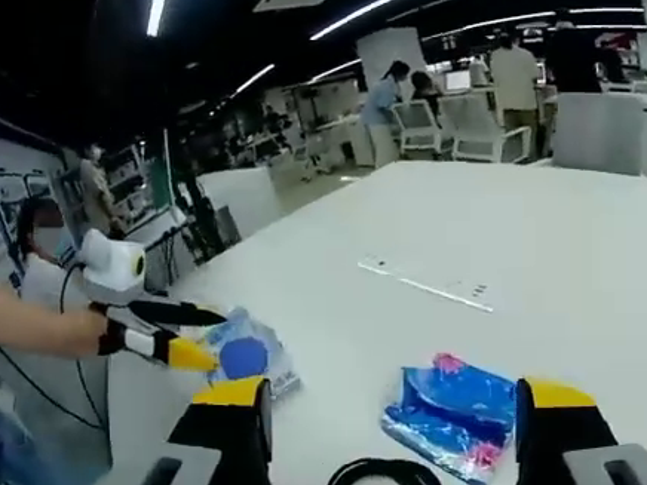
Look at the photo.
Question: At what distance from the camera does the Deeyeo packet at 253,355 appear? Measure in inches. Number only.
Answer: 16.9

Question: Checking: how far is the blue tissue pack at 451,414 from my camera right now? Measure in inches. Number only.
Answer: 9.4

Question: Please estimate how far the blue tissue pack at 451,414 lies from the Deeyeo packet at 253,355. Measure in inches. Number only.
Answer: 11.4

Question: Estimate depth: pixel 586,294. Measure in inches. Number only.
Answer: 11.7

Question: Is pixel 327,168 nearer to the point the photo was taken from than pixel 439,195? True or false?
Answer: False.

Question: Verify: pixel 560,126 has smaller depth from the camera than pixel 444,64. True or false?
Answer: True.

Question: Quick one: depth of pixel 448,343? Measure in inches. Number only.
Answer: 13.4

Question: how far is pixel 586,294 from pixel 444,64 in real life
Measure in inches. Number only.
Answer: 142.2

